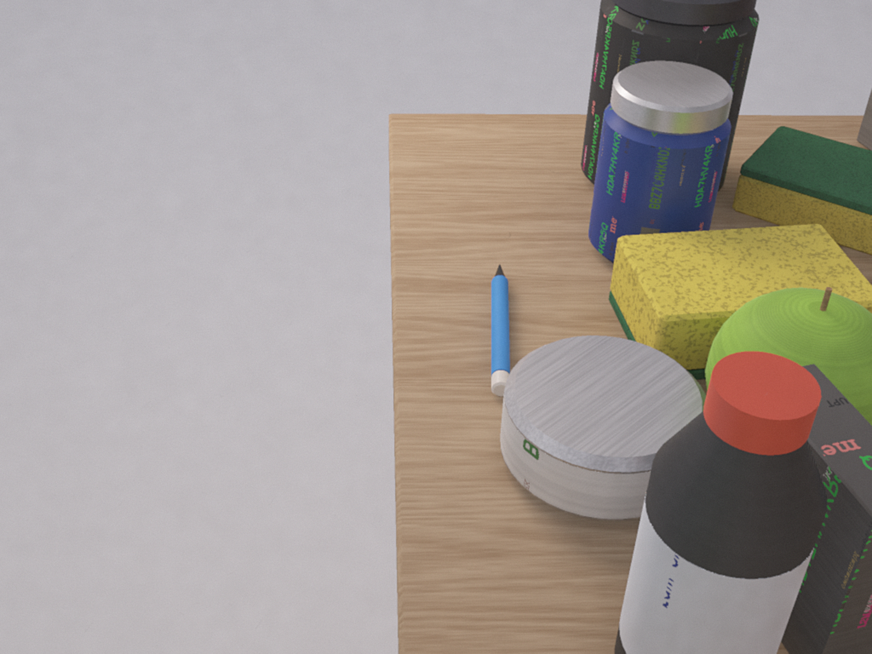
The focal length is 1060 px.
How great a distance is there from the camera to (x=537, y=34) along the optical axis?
3.057m

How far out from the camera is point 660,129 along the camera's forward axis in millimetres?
518

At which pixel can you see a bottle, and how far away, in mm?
[728, 517], 300 mm

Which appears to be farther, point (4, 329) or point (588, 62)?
point (588, 62)

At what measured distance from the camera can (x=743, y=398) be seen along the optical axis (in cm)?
29.2

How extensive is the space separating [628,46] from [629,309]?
155 mm

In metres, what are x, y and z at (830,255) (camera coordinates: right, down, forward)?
(0.193, -0.035, 0.518)

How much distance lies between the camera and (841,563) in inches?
13.31

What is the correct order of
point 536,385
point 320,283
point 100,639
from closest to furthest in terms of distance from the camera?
point 536,385, point 100,639, point 320,283

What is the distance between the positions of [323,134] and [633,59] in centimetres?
200.4

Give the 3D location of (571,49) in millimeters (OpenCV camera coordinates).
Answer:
(381, -778, 2973)

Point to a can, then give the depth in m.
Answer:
[593,422], 0.422 m

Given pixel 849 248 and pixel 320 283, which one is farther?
pixel 320 283

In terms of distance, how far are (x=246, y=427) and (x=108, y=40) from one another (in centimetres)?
168.2

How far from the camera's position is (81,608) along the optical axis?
1407 millimetres

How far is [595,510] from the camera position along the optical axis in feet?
1.376

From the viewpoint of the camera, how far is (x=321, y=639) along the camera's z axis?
4.518 ft

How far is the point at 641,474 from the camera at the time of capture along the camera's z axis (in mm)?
408

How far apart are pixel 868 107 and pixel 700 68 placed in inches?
7.84
